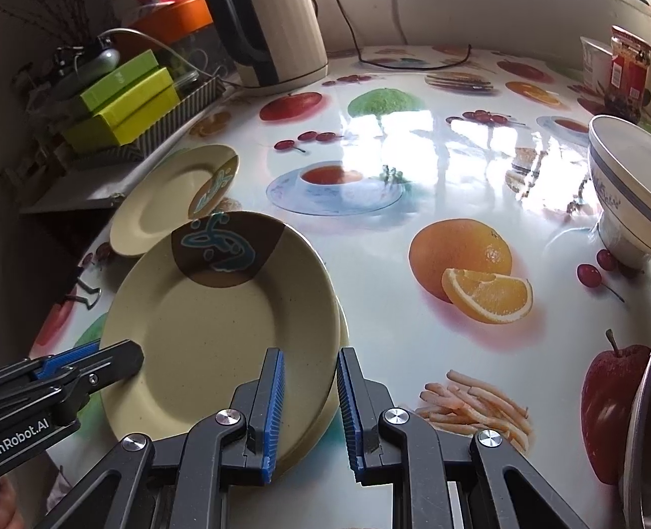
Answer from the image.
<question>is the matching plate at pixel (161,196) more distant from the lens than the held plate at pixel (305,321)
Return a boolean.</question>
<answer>True</answer>
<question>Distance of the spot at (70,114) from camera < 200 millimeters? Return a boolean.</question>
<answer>False</answer>
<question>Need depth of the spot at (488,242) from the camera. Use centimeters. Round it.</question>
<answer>~17 centimeters.</answer>
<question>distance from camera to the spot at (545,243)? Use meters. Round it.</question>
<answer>~0.16 meters.</answer>
